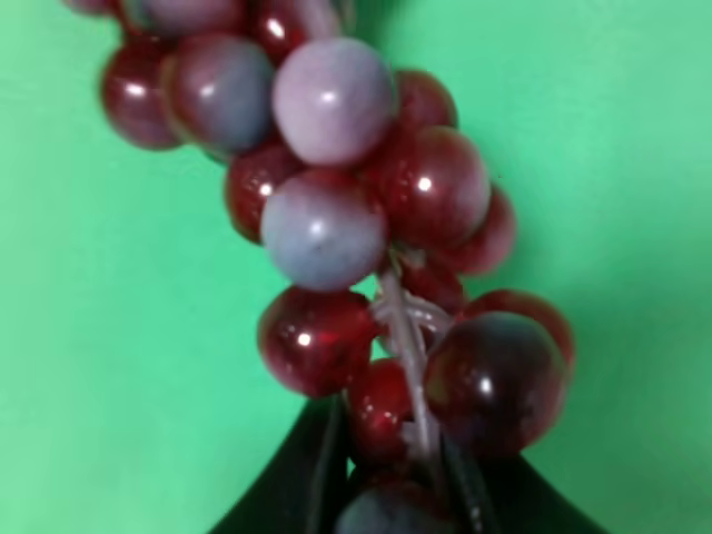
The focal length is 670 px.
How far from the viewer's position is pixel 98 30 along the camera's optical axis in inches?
6.74

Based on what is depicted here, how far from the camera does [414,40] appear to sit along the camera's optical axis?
17.6 cm

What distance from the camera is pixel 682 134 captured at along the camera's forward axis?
0.612ft

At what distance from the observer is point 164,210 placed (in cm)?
18.5

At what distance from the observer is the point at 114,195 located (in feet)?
0.600

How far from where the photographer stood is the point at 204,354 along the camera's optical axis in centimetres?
19.6

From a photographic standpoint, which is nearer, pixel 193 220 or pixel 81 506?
pixel 193 220

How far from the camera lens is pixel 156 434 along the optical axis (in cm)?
20.2

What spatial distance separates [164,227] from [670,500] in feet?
0.583

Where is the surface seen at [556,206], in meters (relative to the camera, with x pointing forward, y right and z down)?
(0.190, 0.057, -0.016)

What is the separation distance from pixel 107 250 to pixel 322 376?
0.107m

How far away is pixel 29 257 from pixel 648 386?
0.600 ft

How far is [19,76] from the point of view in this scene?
0.568ft

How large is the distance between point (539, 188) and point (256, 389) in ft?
0.327

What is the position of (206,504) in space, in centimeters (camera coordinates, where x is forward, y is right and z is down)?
(20.9, -4.5, 7.4)

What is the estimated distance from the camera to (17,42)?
17.1 centimetres

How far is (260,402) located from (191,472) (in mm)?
31

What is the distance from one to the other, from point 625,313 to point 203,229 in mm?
124

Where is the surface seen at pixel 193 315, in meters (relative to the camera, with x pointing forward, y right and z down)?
(0.193, -0.046, 0.015)

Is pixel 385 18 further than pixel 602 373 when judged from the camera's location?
No
